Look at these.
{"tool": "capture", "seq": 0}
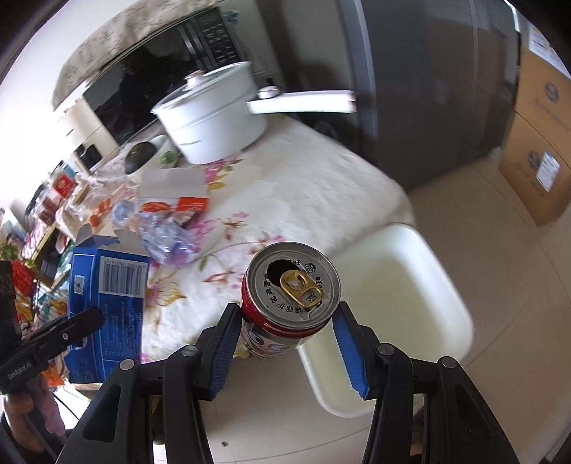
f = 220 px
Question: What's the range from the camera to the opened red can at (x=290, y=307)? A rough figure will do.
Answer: 0.10 m

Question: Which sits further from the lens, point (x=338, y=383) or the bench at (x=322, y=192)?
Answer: The bench at (x=322, y=192)

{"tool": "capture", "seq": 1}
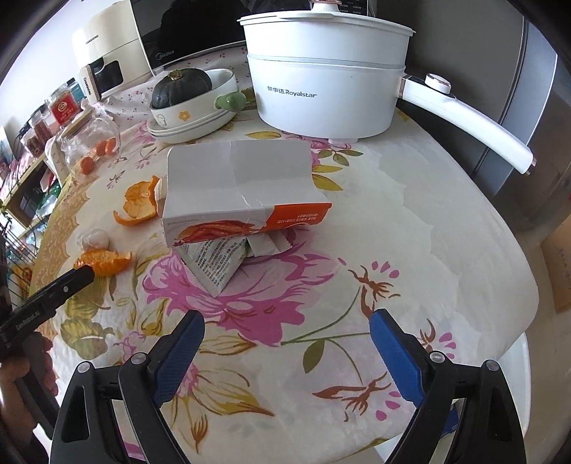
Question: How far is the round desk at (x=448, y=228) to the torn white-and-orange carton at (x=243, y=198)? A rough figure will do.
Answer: 0.21 m

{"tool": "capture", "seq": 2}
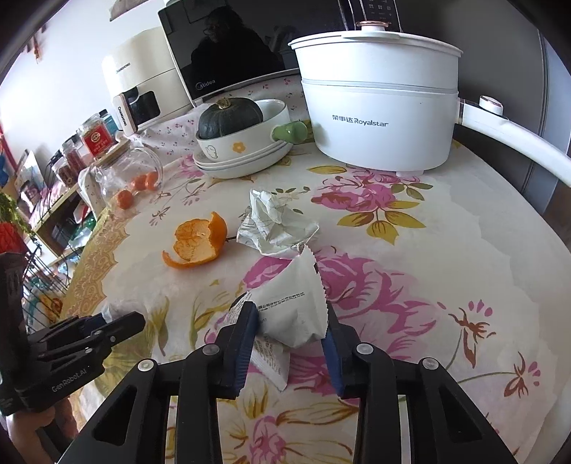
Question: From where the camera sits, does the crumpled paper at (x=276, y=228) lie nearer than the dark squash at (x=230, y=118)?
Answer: Yes

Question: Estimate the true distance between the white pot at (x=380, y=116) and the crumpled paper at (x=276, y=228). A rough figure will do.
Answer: 0.16 m

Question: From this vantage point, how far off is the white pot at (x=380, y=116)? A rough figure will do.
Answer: 0.20 m

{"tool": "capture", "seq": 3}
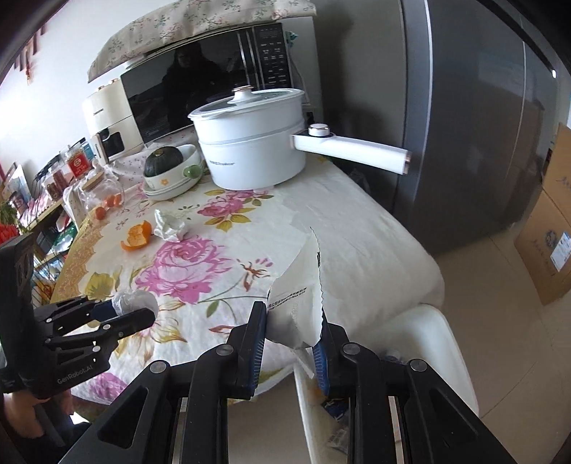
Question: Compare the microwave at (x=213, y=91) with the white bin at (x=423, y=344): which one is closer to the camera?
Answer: The white bin

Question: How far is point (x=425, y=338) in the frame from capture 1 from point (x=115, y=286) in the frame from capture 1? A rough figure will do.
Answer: 0.30 m

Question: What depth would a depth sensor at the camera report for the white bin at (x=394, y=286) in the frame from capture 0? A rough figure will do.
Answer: 0.37 m

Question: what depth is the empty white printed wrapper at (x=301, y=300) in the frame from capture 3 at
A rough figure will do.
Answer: 0.11 m

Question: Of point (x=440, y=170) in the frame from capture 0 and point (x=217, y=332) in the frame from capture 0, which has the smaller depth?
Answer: Point (x=217, y=332) in the frame from capture 0

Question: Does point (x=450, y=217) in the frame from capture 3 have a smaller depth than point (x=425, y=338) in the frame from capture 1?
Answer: No

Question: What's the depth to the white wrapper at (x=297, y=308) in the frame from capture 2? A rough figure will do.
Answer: 0.11 m

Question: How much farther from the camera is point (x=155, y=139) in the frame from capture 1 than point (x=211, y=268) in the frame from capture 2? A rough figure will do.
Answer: 0.13 m

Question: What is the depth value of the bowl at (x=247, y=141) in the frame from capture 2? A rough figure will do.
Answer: 0.27 m

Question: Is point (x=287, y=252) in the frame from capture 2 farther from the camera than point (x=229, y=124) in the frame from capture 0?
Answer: No

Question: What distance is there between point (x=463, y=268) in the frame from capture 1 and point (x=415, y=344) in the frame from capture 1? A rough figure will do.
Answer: 0.15 m

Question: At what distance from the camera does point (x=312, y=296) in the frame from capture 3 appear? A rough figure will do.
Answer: 0.10 m

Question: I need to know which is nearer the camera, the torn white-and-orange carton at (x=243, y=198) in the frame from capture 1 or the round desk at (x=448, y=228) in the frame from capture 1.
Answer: The torn white-and-orange carton

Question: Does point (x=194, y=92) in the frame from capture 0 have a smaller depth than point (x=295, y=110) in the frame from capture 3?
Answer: Yes

